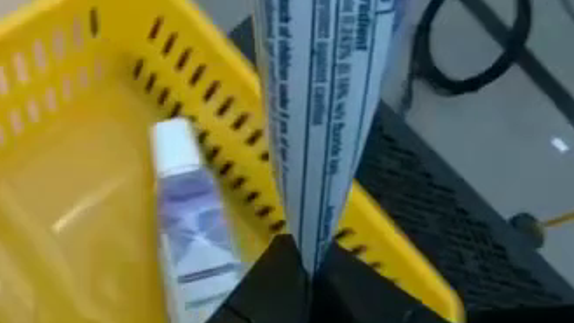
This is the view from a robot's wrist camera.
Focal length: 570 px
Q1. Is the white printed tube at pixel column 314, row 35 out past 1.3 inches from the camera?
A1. Yes

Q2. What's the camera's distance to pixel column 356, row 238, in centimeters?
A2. 17.9 centimeters

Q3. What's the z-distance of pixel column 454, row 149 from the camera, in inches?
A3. 51.3 inches

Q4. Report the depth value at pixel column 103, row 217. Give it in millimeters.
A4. 195 millimeters

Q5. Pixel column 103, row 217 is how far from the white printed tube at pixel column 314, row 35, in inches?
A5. 5.6 inches

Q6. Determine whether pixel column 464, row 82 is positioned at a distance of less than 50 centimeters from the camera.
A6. No

